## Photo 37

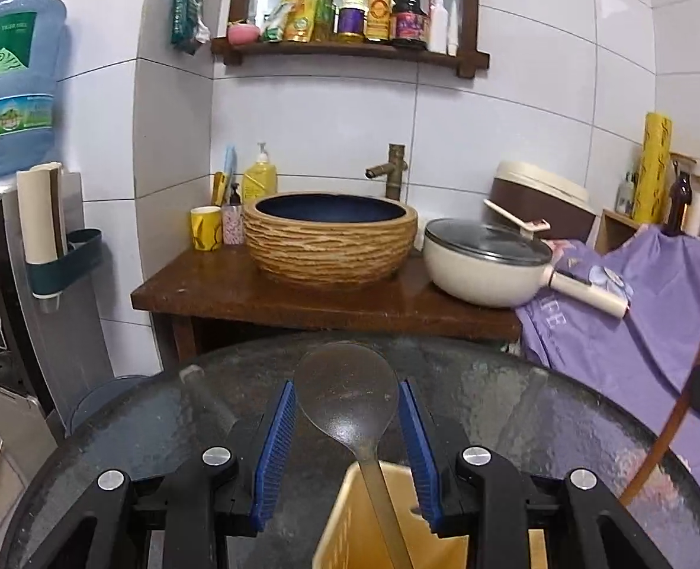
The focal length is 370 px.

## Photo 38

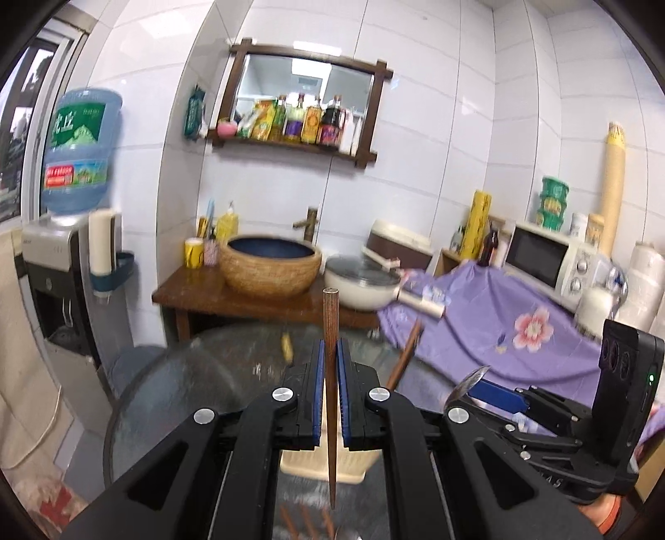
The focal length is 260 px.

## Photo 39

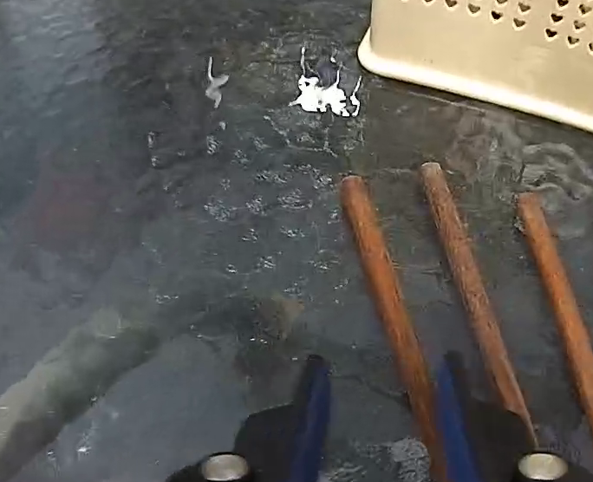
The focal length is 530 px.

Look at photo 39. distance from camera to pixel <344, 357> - 14.0 centimetres
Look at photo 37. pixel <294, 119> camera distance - 94.7 centimetres
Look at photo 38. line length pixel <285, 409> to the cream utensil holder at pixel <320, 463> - 31.0 centimetres
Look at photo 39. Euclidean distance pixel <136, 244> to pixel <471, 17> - 14.3 centimetres
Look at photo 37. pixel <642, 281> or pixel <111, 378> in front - pixel <642, 281>
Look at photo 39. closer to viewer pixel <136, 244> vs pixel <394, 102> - pixel <136, 244>
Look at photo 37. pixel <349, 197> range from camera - 93.0 centimetres
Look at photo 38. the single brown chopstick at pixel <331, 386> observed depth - 11.7 centimetres
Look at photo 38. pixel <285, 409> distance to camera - 7.2 centimetres
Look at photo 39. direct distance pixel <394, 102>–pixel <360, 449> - 13.5 centimetres
